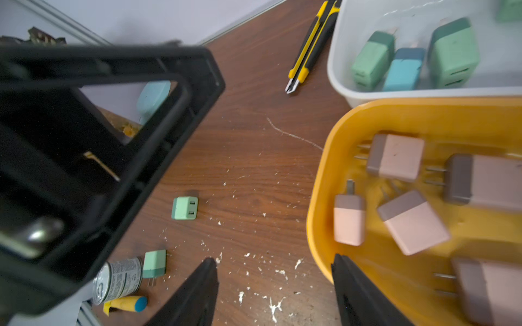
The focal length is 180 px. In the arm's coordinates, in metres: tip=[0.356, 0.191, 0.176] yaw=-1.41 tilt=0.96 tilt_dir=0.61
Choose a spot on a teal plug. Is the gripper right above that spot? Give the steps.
Teal plug: at (374, 59)
Where the gripper would land: (324, 256)
Error right in the picture ≈ 0.075 m
Error up in the picture ≈ 0.195 m
Picture right, in the arm's axes = (cos(yaw), sin(yaw)) = (cos(-1.41), sin(-1.41)) = (0.160, -0.987)
Picture up, in the arm's axes = (-sin(yaw), cos(yaw)) = (0.987, 0.160)
Move = error right · picture right + error up · picture up = 0.075 · (0.160, -0.987) + 0.195 · (0.987, 0.160) = (0.204, -0.043) m
New position = tip + move = (0.356, 0.191) + (0.204, -0.043) = (0.560, 0.148) m
Length of the move = √(0.204² + (-0.043)²) = 0.208 m
Lined up (within 0.02 m)? 0.208 ≥ 0.02, so no
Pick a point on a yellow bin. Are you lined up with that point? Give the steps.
Yellow bin: at (474, 126)
Where the gripper would land: (324, 256)
Error right in the picture ≈ 0.134 m
Error up in the picture ≈ 0.099 m
Picture right, in the arm's axes = (cos(yaw), sin(yaw)) = (cos(-1.41), sin(-1.41)) = (0.160, -0.987)
Picture up, in the arm's axes = (-sin(yaw), cos(yaw)) = (0.987, 0.160)
Move = error right · picture right + error up · picture up = 0.134 · (0.160, -0.987) + 0.099 · (0.987, 0.160) = (0.119, -0.116) m
New position = tip + move = (0.356, 0.191) + (0.119, -0.116) = (0.475, 0.075) m
Length of the move = √(0.119² + (-0.116)²) = 0.166 m
Lined up (within 0.02 m)? 0.166 ≥ 0.02, so no
